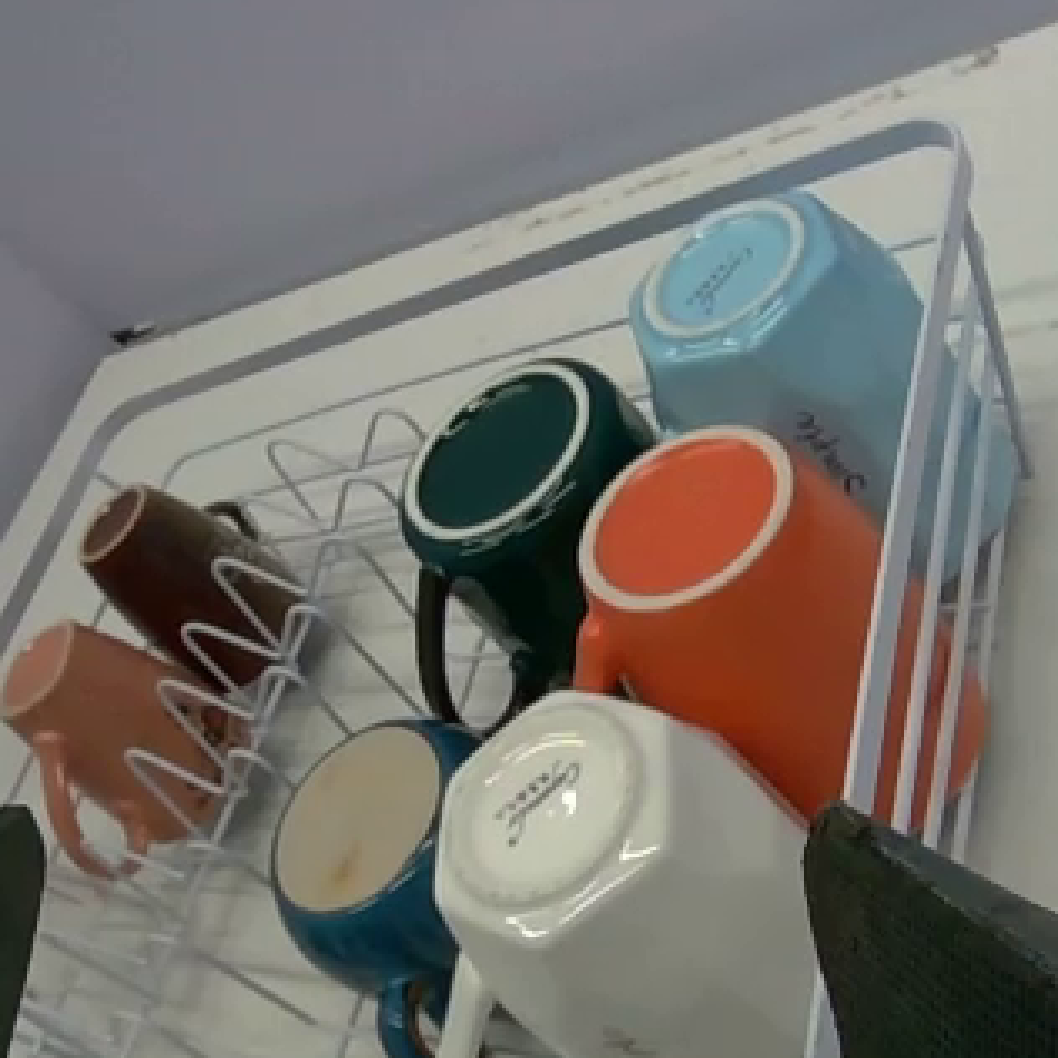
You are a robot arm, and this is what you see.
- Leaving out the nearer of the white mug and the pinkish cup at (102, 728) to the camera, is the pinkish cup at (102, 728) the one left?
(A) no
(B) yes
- (B) yes
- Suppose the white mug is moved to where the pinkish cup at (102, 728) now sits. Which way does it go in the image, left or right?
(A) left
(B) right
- (A) left
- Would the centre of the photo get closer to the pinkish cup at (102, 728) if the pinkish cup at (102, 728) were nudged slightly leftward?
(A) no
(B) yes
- (A) no
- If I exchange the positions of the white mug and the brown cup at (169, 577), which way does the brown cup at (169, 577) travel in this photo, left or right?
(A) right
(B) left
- (A) right
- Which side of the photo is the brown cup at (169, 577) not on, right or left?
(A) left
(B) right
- (B) right
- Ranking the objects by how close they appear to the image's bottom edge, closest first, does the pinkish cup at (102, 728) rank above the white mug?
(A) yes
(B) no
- (B) no
